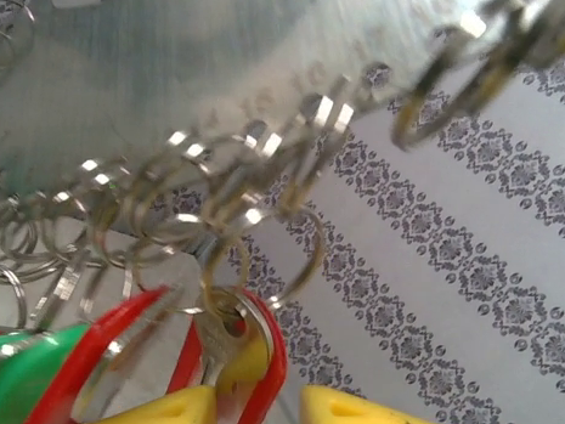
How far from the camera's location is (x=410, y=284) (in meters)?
0.701

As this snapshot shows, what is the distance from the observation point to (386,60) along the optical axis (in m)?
0.068

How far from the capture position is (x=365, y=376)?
0.695 m

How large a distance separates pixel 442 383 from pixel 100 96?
638 millimetres

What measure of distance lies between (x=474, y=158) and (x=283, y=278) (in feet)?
1.193

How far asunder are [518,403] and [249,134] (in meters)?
0.620

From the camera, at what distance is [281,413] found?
27.58 inches

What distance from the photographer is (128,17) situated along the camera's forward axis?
0.333ft

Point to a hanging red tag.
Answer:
(271,385)

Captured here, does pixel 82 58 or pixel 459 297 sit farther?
pixel 459 297

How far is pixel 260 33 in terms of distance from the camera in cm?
8.1

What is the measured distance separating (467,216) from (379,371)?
25.1 cm

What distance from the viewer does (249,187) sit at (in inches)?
2.91

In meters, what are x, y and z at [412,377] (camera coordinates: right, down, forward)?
(0.178, 0.226, 0.655)

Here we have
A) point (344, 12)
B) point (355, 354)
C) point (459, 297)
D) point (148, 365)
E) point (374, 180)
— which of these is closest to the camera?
point (344, 12)

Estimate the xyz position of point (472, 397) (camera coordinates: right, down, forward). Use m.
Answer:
(0.238, 0.234, 0.603)

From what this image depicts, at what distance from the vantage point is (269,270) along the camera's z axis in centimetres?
87.0

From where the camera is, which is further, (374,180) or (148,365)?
(374,180)
